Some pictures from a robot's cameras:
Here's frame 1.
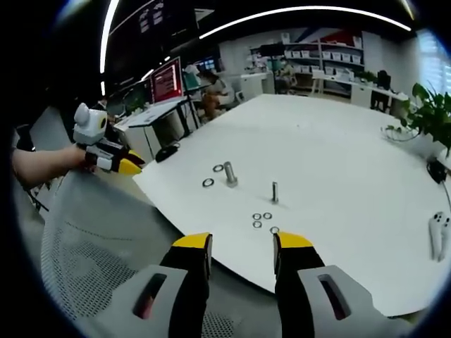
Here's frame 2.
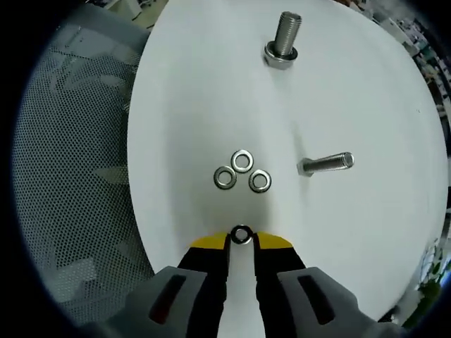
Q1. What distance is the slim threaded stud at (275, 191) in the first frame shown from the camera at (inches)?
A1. approx. 11.9 inches

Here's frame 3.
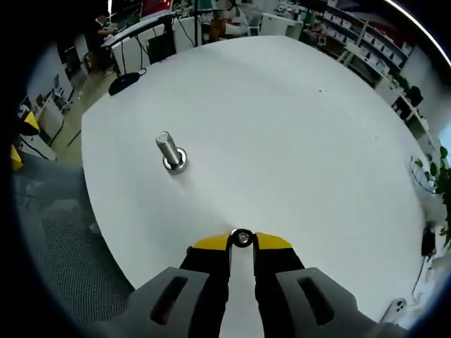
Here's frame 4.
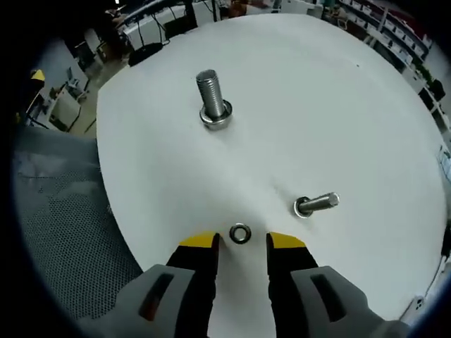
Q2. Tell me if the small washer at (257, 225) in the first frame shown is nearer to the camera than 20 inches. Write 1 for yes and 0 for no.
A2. 1

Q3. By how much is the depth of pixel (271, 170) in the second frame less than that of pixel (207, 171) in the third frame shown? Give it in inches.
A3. 3.2 inches

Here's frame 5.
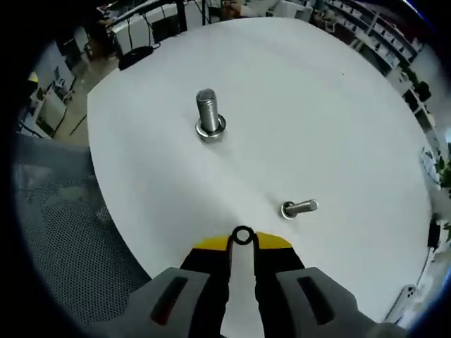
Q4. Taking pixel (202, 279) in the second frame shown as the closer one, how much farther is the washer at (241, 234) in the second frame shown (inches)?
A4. approx. 2.8 inches

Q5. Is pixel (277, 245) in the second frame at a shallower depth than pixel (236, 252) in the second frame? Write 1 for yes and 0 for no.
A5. 1

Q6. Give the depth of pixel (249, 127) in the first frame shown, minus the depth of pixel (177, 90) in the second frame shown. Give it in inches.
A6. 20.8 inches

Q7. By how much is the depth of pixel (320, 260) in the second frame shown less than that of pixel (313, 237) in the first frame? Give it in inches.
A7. 4.7 inches

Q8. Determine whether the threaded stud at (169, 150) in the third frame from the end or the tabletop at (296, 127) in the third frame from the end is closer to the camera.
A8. the threaded stud

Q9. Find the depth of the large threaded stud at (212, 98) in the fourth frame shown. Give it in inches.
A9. approx. 5.1 inches

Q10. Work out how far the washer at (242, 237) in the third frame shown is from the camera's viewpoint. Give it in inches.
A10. approx. 4.7 inches

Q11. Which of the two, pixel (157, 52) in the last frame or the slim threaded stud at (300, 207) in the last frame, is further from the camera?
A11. pixel (157, 52) in the last frame

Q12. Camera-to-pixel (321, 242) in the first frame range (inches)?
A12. approx. 8.8 inches

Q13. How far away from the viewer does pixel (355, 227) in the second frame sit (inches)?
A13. approx. 4.8 inches

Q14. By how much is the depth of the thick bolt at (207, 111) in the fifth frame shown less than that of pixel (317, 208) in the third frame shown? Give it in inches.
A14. 2.2 inches

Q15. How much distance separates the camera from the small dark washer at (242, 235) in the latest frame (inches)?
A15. approx. 4.9 inches

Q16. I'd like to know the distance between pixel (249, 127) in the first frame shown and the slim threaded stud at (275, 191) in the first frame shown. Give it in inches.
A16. approx. 17.0 inches

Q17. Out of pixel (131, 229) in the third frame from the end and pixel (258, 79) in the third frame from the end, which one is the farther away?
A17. pixel (258, 79) in the third frame from the end

